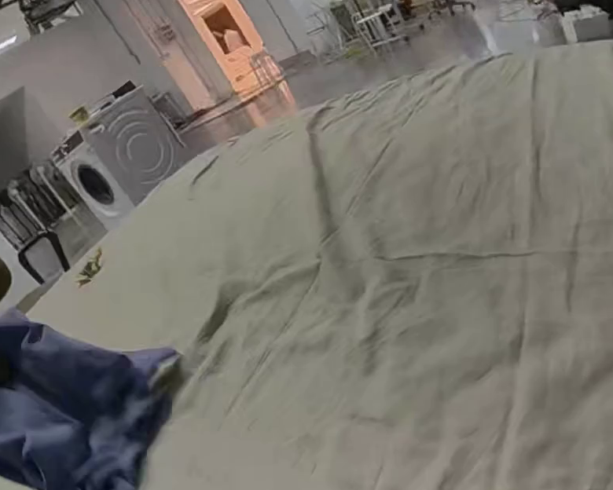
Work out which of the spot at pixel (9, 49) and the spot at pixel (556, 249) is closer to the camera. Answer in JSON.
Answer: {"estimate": "spot at pixel (556, 249)"}
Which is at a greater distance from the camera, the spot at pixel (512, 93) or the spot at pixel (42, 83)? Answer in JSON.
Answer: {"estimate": "spot at pixel (42, 83)"}
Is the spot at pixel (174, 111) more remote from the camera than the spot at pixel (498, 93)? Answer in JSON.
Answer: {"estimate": true}
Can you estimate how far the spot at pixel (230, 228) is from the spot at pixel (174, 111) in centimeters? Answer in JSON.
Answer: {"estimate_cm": 730.1}
